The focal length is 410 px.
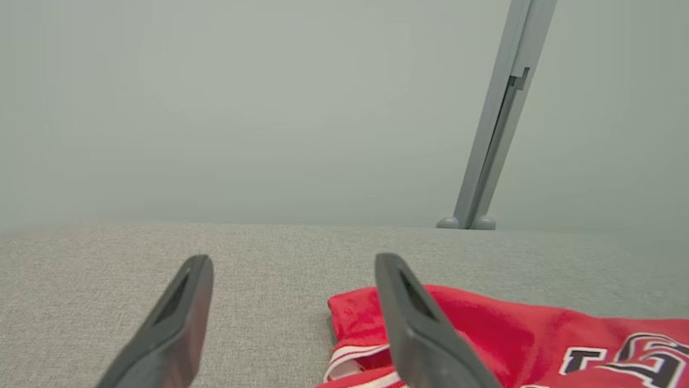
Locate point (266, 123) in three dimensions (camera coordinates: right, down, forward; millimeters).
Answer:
(-127, -112, 668)

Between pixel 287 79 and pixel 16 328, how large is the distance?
1.621 feet

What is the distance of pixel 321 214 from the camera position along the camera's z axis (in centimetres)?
74.4

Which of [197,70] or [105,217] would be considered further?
[105,217]

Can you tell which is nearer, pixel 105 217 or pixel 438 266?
pixel 438 266

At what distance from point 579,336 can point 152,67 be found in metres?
0.628

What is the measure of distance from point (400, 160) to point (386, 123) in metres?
0.069

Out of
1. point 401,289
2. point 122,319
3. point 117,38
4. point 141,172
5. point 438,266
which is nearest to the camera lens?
point 401,289

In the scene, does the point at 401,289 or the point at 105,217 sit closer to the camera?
the point at 401,289

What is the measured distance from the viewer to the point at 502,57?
676mm

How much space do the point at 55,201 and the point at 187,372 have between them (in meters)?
0.762

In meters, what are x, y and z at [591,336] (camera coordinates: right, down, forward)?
(0.142, 0.082, 0.239)

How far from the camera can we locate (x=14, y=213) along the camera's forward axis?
0.669 meters

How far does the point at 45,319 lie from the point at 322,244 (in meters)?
0.240

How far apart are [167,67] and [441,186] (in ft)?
1.625

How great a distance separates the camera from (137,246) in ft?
1.205

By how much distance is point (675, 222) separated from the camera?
0.842 meters

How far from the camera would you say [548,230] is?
0.822 meters

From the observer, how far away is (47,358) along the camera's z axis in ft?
0.768

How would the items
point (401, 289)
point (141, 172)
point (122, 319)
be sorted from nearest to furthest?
1. point (401, 289)
2. point (122, 319)
3. point (141, 172)

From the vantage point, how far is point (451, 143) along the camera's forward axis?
28.37 inches

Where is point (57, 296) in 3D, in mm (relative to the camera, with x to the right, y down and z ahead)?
(-224, 79, 290)

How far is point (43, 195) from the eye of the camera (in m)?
0.664
